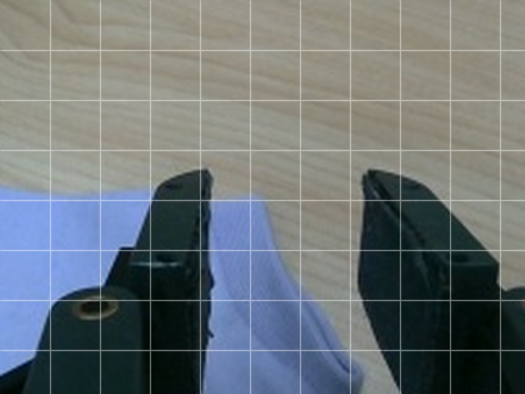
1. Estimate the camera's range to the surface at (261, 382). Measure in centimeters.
14 centimeters.
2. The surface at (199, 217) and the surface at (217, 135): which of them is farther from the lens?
The surface at (217, 135).
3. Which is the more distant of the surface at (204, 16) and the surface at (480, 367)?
The surface at (204, 16).
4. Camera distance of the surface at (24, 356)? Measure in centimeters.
15 centimeters.
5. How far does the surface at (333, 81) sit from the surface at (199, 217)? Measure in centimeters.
13 centimeters.
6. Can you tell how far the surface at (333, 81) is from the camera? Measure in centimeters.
21 centimeters.
